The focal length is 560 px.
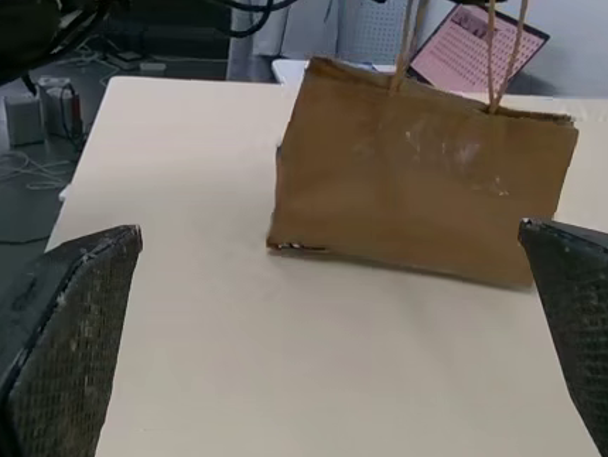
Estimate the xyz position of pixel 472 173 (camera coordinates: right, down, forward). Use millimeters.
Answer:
(120, -40, 400)

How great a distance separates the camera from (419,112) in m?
0.394

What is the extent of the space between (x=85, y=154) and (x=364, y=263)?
0.280 metres

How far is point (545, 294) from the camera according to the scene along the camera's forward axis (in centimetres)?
9.7

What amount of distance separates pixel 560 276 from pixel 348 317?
0.938ft

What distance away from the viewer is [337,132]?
1.303 feet

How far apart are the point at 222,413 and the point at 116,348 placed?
222mm

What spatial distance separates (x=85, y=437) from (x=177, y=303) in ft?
0.954

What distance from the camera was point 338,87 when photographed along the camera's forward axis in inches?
15.38

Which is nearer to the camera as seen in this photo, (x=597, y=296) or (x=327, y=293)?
(x=597, y=296)

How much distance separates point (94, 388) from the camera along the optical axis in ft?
0.256

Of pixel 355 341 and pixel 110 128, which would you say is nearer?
pixel 355 341

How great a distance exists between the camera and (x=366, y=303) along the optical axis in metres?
0.385

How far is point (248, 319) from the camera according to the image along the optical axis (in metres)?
0.359

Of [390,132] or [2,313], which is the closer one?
[2,313]

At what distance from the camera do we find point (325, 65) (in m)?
0.386

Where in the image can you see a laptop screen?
[482,44]

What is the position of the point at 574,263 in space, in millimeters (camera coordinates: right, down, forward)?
(41, 5, 87)
